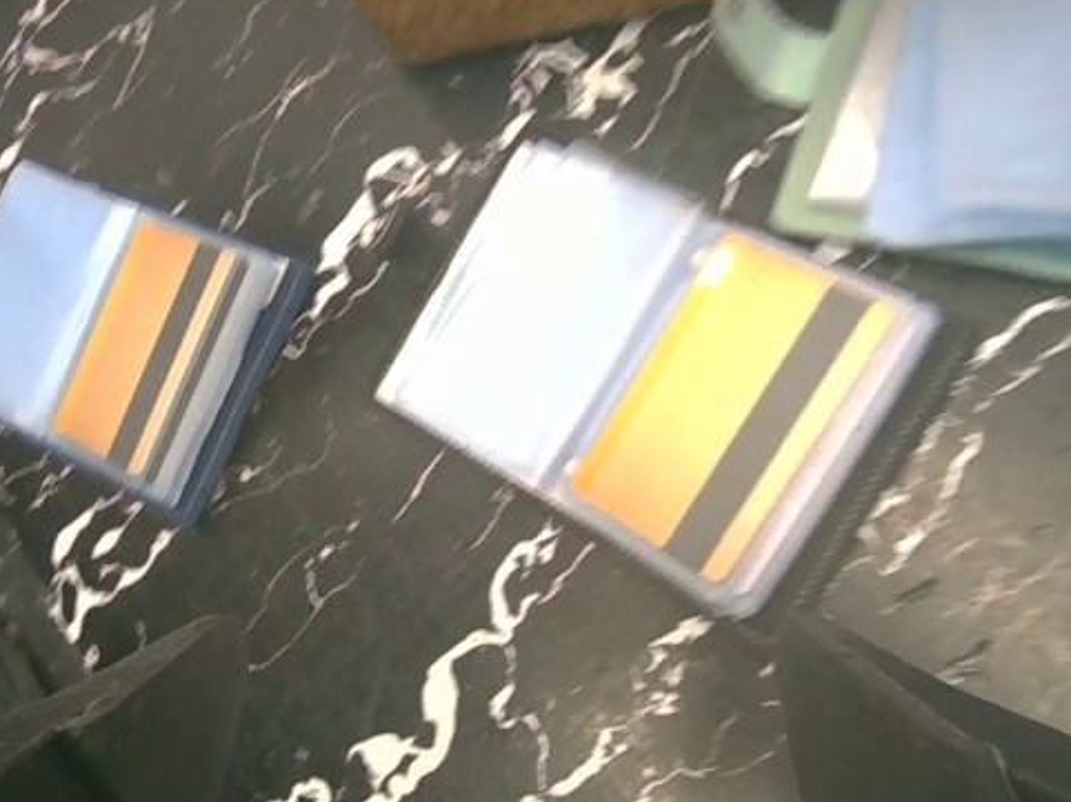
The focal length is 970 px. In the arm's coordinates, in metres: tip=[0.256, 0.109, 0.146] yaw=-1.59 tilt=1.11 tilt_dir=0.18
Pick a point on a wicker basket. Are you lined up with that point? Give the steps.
Wicker basket: at (469, 23)
Where the gripper would land if lowered vertically: (684, 664)
Offset right in the picture ≈ -0.055 m
Offset up in the picture ≈ 0.203 m
Picture right, in the arm's axes = (cos(yaw), sin(yaw)) = (cos(-1.59), sin(-1.59)) = (-0.019, -1.000)
Picture up, in the arm's axes = (-sin(yaw), cos(yaw)) = (1.000, -0.019)
Move = offset right × picture right + offset up × picture up = -0.055 × (-0.019, -1.000) + 0.203 × (1.000, -0.019) = (0.204, 0.051) m
Target = tip + move = (0.256, 0.109) + (0.204, 0.051) = (0.460, 0.160) m
Distance to move = √(0.204² + 0.051²) = 0.210 m
Lined up (within 0.02 m)? 0.210 ≥ 0.02, so no
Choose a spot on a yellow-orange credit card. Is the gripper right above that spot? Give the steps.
Yellow-orange credit card: at (687, 469)
Where the gripper would land if lowered vertically: (684, 664)
Offset right in the picture ≈ 0.006 m
Offset up in the picture ≈ 0.053 m
Picture right, in the arm's axes = (cos(yaw), sin(yaw)) = (cos(-1.59), sin(-1.59)) = (-0.019, -1.000)
Picture up, in the arm's axes = (-sin(yaw), cos(yaw)) = (1.000, -0.019)
Move = offset right × picture right + offset up × picture up = 0.006 × (-0.019, -1.000) + 0.053 × (1.000, -0.019) = (0.053, -0.007) m
Target = tip + move = (0.256, 0.109) + (0.053, -0.007) = (0.309, 0.102) m
Distance to move = √(0.053² + (-0.007)²) = 0.053 m
Lined up (within 0.02 m)? 0.053 ≥ 0.02, so no
